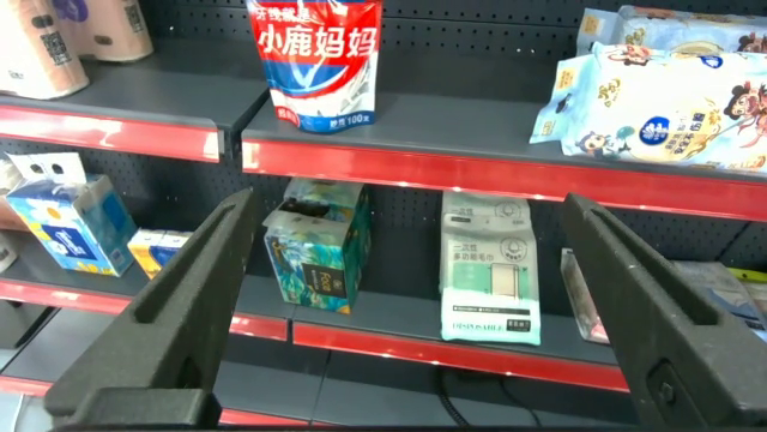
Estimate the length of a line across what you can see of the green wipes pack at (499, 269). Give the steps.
True size ≈ 16.7 cm
Opposite edges: (441, 269), (536, 269)
Apparent size = 536 - 441 = 95 px
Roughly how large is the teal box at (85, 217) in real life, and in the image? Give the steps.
True size ≈ 17.1 cm
Opposite edges: (46, 249), (116, 192)
Apparent size = √((116 - 46)² + (249 - 192)²) = 90 px
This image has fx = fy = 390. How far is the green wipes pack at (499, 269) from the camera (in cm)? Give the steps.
Distance = focal length × true size / apparent size = 390 × 16.7 / 95 = 68.6 cm
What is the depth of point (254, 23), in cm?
41.9
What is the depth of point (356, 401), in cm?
92.0
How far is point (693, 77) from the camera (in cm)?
36.3
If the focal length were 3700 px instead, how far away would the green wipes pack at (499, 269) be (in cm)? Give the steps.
Distance = focal length × true size / apparent size = 3700 × 16.7 / 95 = 650.4 cm
